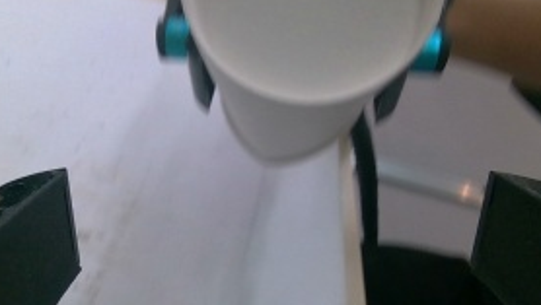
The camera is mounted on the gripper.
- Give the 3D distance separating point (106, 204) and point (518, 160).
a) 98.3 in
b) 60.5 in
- b
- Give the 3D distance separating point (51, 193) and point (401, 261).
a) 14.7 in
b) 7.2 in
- a
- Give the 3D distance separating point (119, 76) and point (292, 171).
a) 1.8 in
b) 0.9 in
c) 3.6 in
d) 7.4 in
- d
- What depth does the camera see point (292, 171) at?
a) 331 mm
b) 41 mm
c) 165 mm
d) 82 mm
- a
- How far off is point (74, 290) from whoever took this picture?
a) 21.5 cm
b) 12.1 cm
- a
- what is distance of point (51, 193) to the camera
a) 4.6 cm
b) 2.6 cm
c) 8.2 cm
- c
